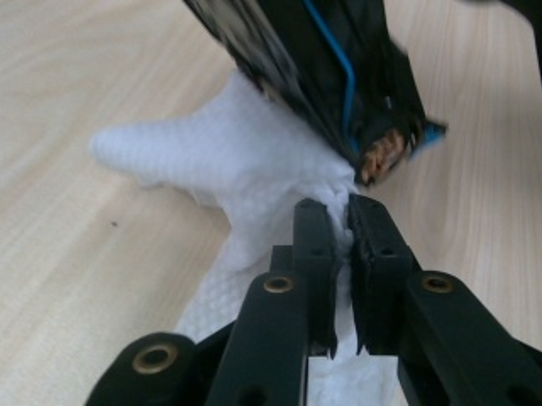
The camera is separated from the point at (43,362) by 10.5 cm.
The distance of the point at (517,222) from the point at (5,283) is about 21.1 cm.
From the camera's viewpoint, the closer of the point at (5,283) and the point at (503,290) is the point at (5,283).
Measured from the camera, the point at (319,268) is 6.8 cm away.
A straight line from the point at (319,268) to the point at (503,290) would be 12.7 cm long.
